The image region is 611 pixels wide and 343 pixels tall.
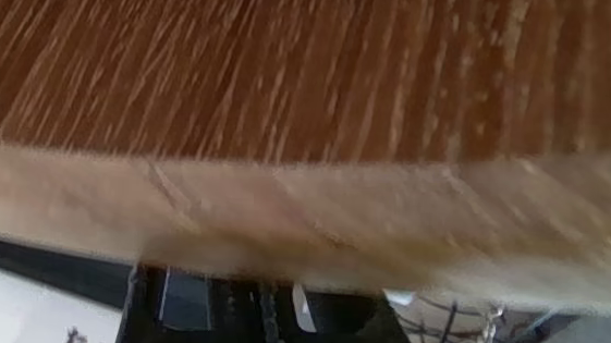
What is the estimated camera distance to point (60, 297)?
33.4cm

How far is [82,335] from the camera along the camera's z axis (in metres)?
0.32

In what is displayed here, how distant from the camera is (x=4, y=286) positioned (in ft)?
1.07

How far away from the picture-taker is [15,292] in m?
0.33

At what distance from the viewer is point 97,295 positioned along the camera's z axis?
1.129 ft
